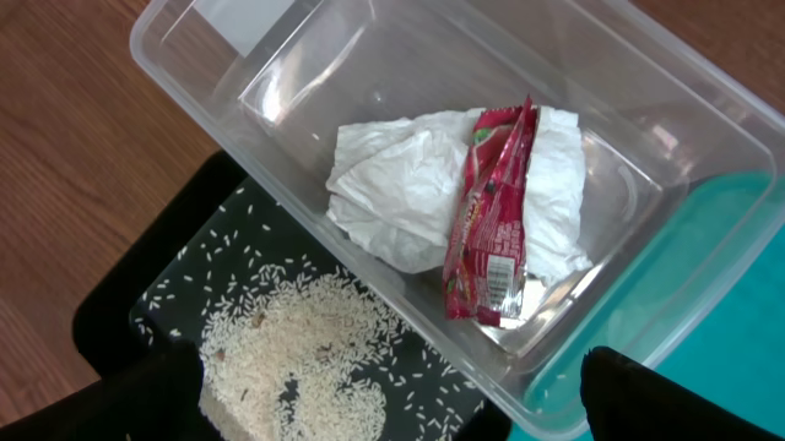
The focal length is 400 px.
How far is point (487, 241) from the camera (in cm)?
24.0
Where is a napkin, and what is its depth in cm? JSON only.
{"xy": [380, 183], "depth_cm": 23.5}
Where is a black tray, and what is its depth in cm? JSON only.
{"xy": [160, 263], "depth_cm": 30.9}
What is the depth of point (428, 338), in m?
0.192
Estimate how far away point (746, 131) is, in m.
0.189
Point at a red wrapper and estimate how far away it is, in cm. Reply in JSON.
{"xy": [491, 214], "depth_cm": 23.6}
